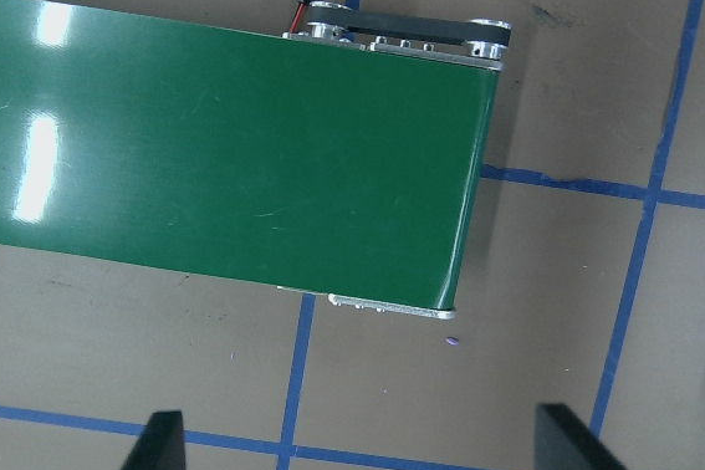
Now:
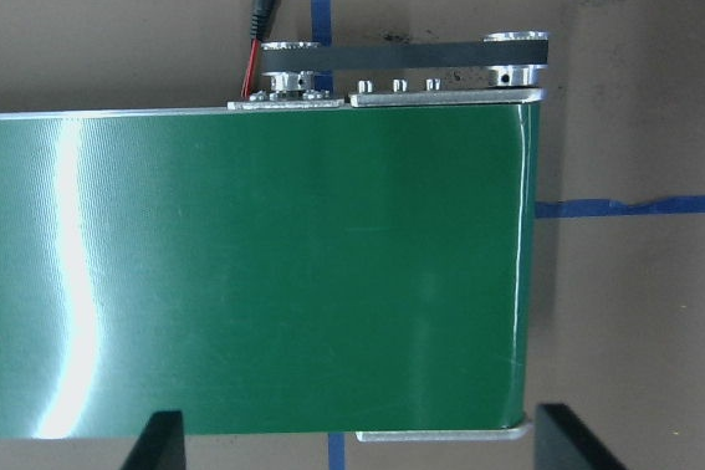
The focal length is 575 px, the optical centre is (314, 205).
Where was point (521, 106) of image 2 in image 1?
[486, 71]
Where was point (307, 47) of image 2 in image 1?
[344, 9]
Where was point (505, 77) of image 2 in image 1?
[477, 51]
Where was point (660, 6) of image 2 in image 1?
[596, 36]
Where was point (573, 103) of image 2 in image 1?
[525, 95]
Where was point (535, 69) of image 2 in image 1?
[499, 47]
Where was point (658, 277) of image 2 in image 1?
[569, 240]
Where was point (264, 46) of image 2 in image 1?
[312, 3]
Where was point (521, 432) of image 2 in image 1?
[449, 315]
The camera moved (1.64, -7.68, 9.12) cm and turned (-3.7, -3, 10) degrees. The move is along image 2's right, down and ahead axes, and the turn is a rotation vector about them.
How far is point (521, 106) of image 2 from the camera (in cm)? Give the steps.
In image 1: (486, 71)
Lens distortion: small
Corrected for the turn = (486, 71) rotated by (3.7, 3, -10) degrees = (493, -3)
Disparity in y = -3 - 106 = -109 px
Pixels from centre = -3 - 205 = -208 px
Depth = (focal length · move down - pixels from centre · move ahead) / disparity = (575 · (-7.68) - (-208) · 9.12) / (-109) = (-4416 - (-1896.96)) / (-109) = -2519.04 / (-109) = 23.1 cm
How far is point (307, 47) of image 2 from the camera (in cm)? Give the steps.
In image 1: (344, 9)
Lens distortion: small
Corrected for the turn = (344, 9) rotated by (3.7, 3, -10) degrees = (336, -39)
Disparity in y = -39 - 47 = -86 px
Pixels from centre = -39 - 205 = -244 px
Depth = (focal length · move down - pixels from centre · move ahead) / disparity = (575 · (-7.68) - (-244) · 9.12) / (-86) = (-4416 - (-2225.28)) / (-86) = -2190.72 / (-86) = 25.5 cm
